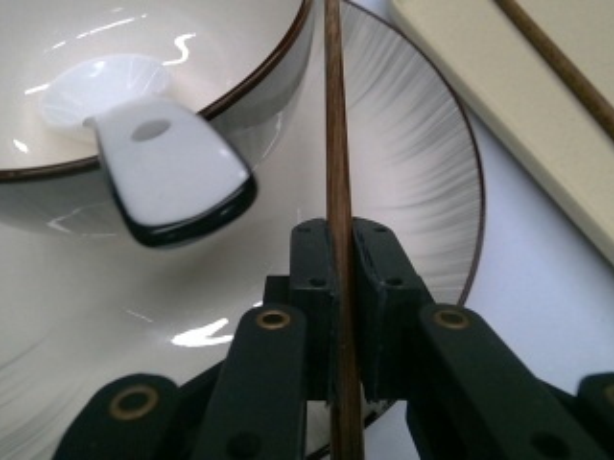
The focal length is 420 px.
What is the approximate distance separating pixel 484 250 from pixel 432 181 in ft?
0.103

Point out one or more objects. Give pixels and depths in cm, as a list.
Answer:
- plate [426, 192]: 13.8 cm

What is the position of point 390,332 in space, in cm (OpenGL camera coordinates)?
(1.5, -1.9, -7.7)

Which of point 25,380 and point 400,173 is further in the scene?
point 400,173

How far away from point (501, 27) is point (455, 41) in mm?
25

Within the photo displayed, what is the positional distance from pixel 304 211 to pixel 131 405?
9.7 centimetres

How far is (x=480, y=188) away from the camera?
0.396ft

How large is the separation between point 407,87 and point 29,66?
0.411ft

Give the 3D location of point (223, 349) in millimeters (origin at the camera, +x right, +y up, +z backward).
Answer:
(-25, -36, -124)

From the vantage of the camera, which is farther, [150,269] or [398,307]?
[150,269]

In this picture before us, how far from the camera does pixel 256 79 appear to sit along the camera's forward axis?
83mm

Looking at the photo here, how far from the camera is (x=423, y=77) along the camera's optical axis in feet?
0.477

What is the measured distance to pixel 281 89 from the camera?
0.094 m

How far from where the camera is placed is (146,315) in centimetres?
12.9

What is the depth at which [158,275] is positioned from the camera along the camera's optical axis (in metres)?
0.135

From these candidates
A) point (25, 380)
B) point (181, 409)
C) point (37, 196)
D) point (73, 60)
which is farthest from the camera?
point (73, 60)

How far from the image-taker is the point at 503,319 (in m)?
0.135

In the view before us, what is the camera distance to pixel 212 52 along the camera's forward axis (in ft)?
0.489
